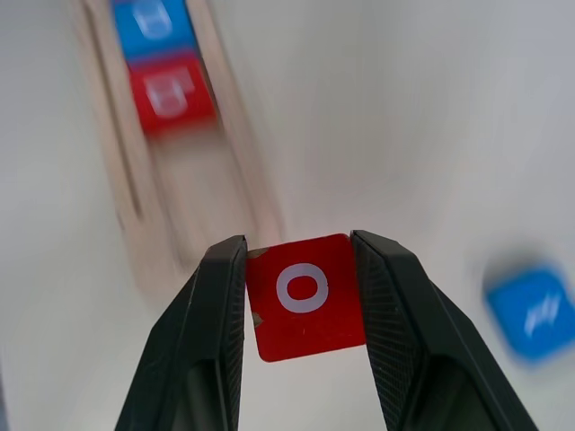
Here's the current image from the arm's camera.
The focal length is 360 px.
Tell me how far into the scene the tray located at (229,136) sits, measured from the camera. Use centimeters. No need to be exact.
16 centimeters
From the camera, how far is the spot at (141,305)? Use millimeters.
156 millimeters
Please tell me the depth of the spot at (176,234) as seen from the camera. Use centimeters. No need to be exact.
16 centimeters
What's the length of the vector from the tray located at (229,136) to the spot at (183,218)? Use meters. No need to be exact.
0.04 meters
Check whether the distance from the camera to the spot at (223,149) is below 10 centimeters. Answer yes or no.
no
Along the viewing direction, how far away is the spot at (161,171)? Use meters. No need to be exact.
0.16 meters
